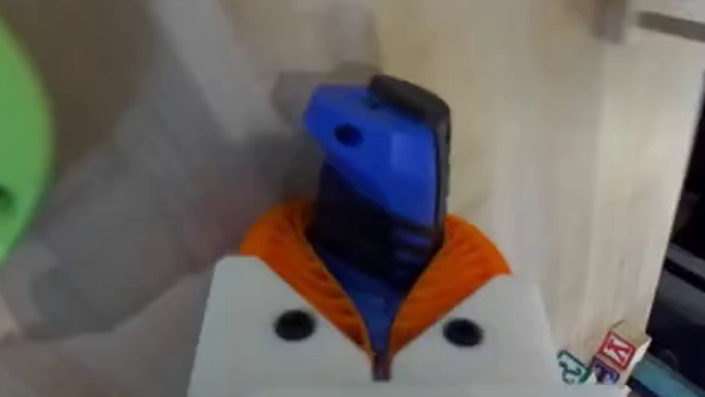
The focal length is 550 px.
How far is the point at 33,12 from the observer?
0.401ft

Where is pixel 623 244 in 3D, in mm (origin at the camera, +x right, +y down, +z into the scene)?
(231, 39, 461)

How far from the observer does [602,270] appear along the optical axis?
0.46 metres

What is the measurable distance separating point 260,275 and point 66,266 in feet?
0.18

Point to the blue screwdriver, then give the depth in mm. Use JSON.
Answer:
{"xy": [382, 179], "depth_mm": 164}

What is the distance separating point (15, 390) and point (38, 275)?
0.04 meters

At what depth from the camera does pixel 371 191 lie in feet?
0.55

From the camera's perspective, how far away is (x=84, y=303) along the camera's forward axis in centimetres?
16.2

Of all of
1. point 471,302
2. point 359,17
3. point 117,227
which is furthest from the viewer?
point 359,17

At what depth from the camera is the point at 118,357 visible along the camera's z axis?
7.01 inches

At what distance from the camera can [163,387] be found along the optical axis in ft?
0.65

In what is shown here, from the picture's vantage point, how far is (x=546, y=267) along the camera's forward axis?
1.230ft

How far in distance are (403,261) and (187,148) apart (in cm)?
7.3

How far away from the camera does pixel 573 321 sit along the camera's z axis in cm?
46.7

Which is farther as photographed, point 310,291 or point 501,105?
point 501,105

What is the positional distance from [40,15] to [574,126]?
270 mm

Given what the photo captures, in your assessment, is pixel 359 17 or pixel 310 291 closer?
pixel 310 291

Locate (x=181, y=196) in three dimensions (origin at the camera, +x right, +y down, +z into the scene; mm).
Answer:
(-52, -1, 166)
